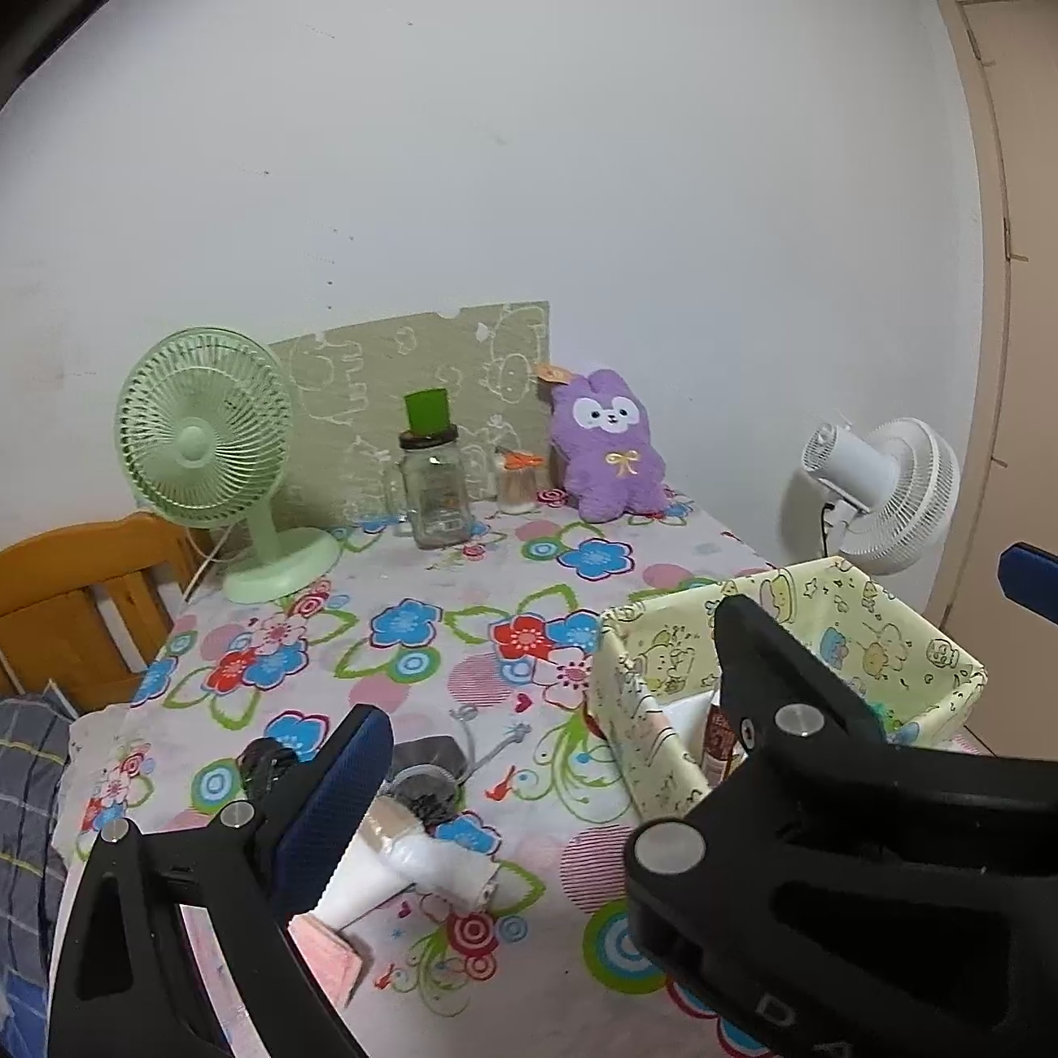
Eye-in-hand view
I'm about to grab the purple plush toy at column 600, row 420. How wide is it?
A. 0.21 m B. 0.12 m
Answer: B.
The purple plush toy at column 600, row 420 and the yellow cartoon bin at column 916, row 677: distance?
A. 0.87 m B. 0.28 m C. 0.49 m D. 1.53 m
Answer: C.
The green fan at column 202, row 424 is how far from the camera?
A. 0.36 m B. 0.23 m C. 0.56 m
Answer: A.
